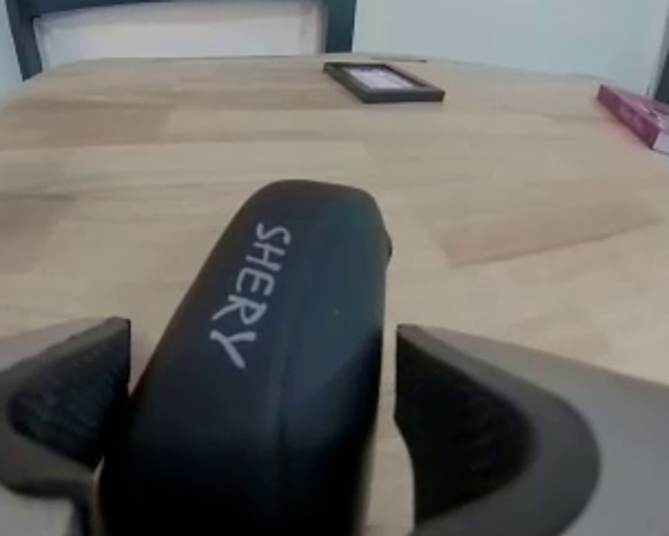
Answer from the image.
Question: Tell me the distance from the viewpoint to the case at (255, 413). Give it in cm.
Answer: 7.3 centimeters

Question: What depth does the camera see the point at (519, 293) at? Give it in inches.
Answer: 6.9 inches

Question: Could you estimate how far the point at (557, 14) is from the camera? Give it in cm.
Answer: 92.2 centimeters

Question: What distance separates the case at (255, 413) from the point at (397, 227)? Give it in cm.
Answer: 15.1 centimeters

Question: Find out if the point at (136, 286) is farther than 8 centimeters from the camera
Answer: yes

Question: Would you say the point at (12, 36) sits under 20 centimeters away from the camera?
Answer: no

